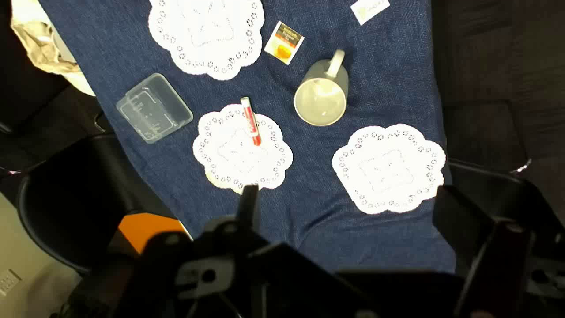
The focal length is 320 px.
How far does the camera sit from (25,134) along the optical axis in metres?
2.415

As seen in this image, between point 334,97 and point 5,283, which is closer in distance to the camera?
point 334,97

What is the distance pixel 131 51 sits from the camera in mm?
708

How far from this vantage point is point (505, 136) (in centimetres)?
149.2

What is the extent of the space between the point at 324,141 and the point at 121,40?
19.49 inches

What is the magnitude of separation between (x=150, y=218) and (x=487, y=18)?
7.190ft

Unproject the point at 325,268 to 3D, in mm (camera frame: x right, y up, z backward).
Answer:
(127, -344, -1020)

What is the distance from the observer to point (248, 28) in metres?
0.627

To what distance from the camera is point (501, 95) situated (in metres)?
1.394

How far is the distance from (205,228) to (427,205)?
0.615 meters

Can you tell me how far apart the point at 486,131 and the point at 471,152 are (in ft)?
0.396

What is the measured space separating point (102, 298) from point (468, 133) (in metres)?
2.992

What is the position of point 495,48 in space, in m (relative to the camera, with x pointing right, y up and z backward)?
(0.840, 0.444, -1.294)

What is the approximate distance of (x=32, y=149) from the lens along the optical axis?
2503 millimetres

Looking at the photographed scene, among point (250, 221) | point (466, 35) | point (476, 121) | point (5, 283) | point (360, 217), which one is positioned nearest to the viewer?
point (250, 221)

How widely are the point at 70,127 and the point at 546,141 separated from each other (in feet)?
9.084

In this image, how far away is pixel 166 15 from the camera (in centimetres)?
64.8

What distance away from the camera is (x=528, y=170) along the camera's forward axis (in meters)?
1.560

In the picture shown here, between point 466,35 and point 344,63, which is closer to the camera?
point 344,63

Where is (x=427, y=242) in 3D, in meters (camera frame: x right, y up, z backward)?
(0.378, -0.221, -0.862)

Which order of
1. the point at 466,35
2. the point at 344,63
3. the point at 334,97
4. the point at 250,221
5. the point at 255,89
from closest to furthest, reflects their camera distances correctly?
the point at 250,221 → the point at 334,97 → the point at 344,63 → the point at 255,89 → the point at 466,35

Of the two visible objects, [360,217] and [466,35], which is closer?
[360,217]

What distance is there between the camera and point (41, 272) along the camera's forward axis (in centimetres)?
312.3
